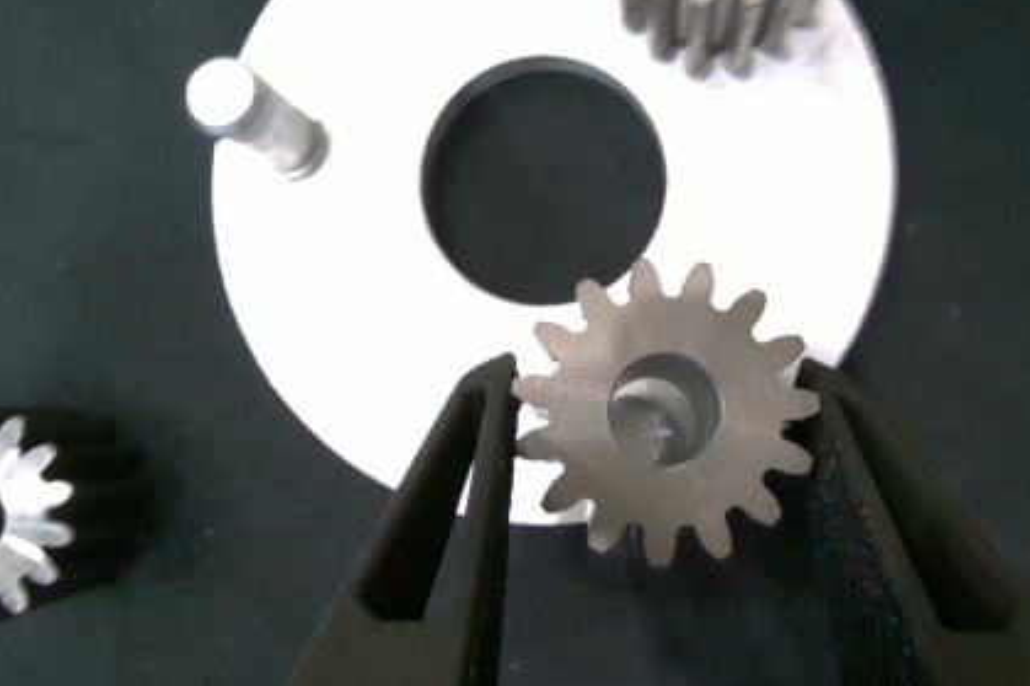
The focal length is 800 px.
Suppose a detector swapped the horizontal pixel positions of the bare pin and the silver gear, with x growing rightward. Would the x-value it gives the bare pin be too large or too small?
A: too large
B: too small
A
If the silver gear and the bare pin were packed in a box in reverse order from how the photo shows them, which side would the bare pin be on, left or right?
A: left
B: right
B
